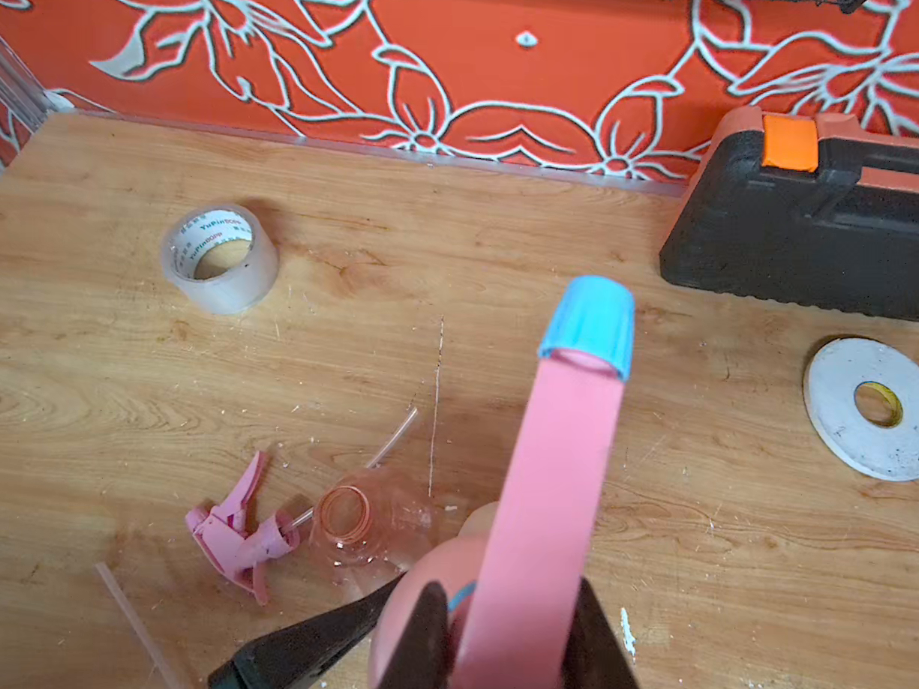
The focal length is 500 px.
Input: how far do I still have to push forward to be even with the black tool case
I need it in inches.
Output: 11.9 inches
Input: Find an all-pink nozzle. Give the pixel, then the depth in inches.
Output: (241, 540), 15.4 inches
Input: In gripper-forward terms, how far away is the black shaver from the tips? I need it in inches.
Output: not in frame
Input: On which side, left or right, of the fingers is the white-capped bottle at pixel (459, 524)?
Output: not in this picture
